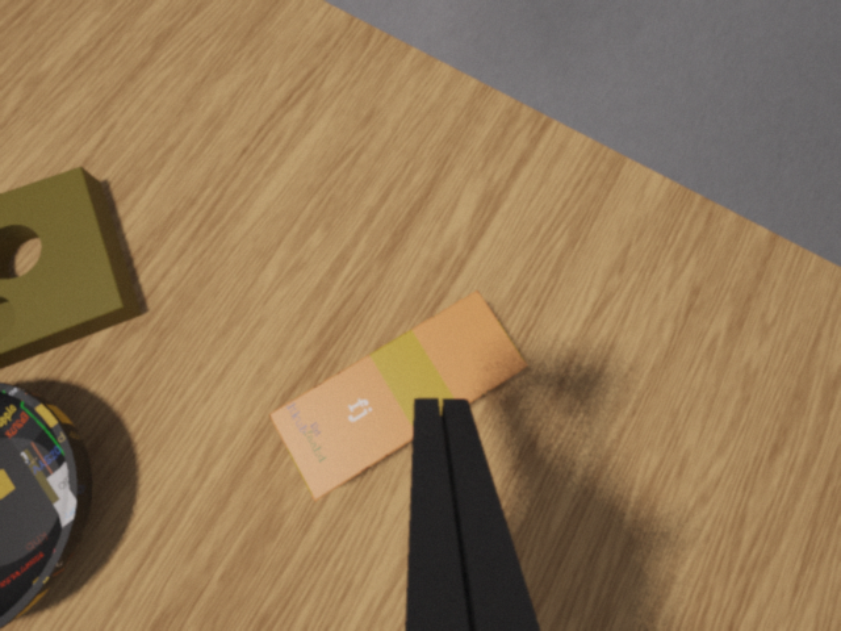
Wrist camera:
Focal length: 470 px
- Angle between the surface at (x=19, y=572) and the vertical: 61 degrees
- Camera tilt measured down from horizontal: 76 degrees
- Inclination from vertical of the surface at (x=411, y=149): 90 degrees
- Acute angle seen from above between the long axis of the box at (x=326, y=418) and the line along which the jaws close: 32 degrees
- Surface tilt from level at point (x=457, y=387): 0 degrees
